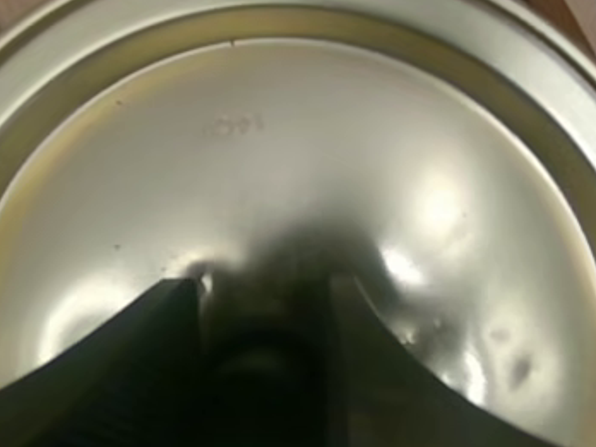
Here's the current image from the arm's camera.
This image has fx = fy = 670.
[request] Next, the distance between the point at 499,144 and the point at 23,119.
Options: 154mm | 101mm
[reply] 101mm
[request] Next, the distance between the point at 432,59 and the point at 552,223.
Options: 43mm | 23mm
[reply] 43mm
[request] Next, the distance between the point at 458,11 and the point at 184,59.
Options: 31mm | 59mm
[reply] 59mm
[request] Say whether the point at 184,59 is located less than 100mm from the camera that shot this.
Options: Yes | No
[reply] No
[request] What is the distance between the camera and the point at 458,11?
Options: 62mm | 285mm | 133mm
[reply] 133mm
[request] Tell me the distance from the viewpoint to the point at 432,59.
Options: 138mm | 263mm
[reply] 138mm
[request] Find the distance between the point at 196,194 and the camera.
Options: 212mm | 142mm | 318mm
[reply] 142mm
